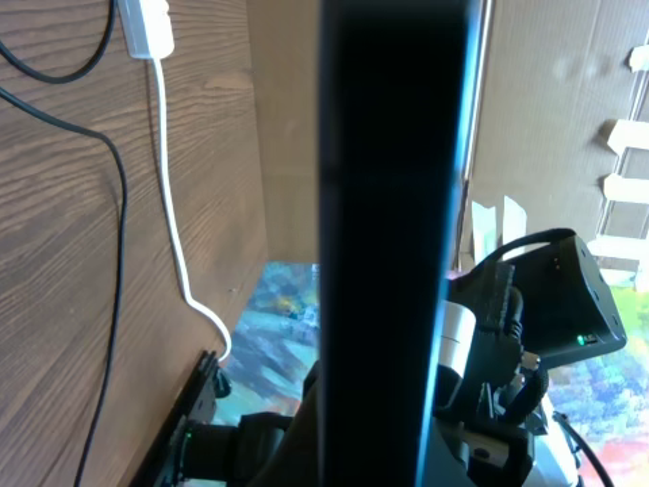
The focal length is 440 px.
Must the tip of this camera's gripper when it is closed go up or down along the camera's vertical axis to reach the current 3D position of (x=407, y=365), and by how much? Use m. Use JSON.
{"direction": "up", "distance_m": 0.019}

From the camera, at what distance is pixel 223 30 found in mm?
707

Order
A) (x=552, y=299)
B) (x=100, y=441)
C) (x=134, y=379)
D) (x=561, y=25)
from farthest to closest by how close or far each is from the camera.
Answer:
(x=561, y=25) → (x=134, y=379) → (x=100, y=441) → (x=552, y=299)

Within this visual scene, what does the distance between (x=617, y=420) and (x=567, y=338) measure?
1257 mm

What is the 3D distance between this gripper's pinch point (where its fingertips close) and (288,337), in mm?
1107

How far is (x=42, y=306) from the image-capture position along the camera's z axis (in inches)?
13.68

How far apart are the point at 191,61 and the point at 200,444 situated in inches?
19.09

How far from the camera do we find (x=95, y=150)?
40.4cm

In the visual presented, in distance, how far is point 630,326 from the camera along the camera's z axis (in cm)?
102.9

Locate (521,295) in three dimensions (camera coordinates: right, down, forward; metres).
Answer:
(0.104, 0.027, 0.226)

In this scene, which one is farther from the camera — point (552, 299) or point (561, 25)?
point (561, 25)

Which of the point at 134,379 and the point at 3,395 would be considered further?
the point at 134,379

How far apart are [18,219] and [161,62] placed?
0.275 m

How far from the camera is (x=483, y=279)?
0.792ft

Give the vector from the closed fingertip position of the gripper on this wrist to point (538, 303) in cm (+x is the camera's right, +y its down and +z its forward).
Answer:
(10.8, -0.3, 12.8)

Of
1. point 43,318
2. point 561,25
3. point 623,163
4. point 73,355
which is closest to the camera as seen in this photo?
point 43,318

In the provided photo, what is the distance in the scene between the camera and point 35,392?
343 millimetres

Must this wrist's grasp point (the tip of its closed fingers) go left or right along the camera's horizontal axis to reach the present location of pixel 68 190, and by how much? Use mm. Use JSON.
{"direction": "left", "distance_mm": 215}

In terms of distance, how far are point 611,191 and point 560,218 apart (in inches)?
4.39

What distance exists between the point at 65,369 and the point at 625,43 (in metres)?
0.966

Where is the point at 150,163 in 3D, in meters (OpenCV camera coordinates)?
(-0.194, -0.090, 0.500)

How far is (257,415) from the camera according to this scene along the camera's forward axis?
20.74 inches

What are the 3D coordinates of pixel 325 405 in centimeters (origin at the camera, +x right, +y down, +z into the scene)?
(0.0, 2.1, 5.8)

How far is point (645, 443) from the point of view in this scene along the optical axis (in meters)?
1.195

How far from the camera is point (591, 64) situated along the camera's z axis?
0.777 meters

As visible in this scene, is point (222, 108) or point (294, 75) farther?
point (294, 75)

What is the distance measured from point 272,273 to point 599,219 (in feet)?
2.461
